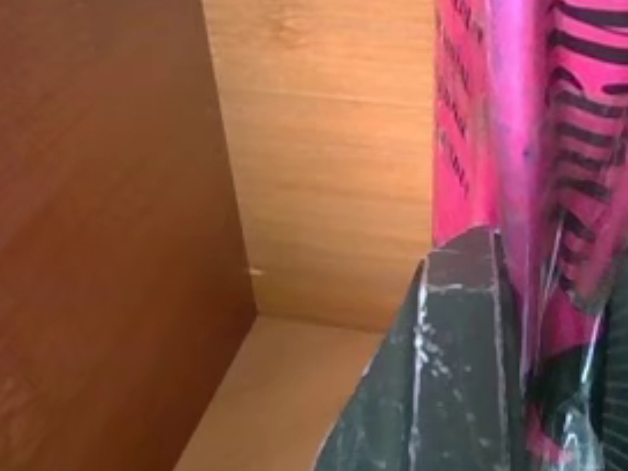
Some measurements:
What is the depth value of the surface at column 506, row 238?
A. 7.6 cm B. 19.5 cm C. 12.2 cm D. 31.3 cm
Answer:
A
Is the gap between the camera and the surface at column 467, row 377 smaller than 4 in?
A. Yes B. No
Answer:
A
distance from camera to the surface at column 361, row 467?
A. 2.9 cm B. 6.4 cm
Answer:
B
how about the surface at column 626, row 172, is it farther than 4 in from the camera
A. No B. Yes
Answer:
A
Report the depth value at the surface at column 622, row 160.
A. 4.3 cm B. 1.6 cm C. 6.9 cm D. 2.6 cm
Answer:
C
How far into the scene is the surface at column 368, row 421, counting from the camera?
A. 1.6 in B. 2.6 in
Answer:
B
